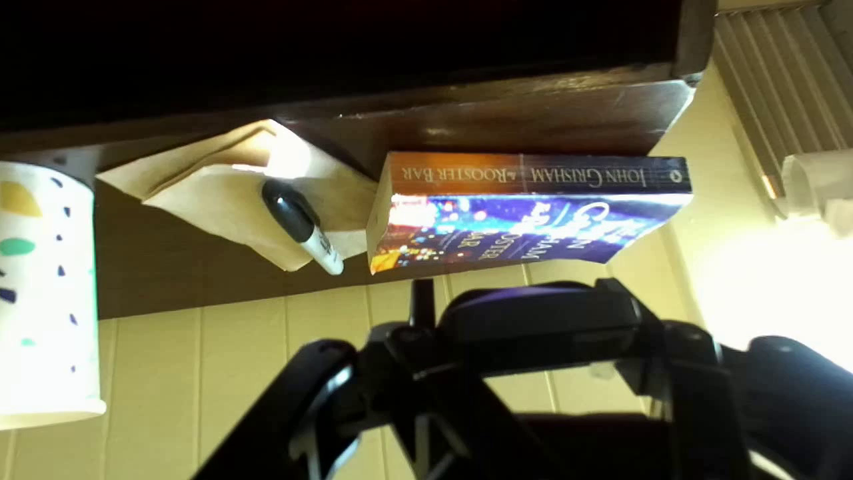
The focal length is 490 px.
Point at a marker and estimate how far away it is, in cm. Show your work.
Location: (303, 223)
Edges: (290, 236), (316, 216)
Apparent size = √((316 - 290)² + (236 - 216)²) = 33 px
Real size ≈ 2.0 cm
Distance = focal length · real size / apparent size = 490 · 2.0 / 33 = 29.7 cm
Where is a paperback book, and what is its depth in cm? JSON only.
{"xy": [533, 227], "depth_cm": 31.1}
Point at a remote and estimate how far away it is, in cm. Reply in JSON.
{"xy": [546, 327], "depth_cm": 13.0}
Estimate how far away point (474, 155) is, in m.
0.274
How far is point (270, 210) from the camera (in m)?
0.266
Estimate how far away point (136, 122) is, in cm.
22.5
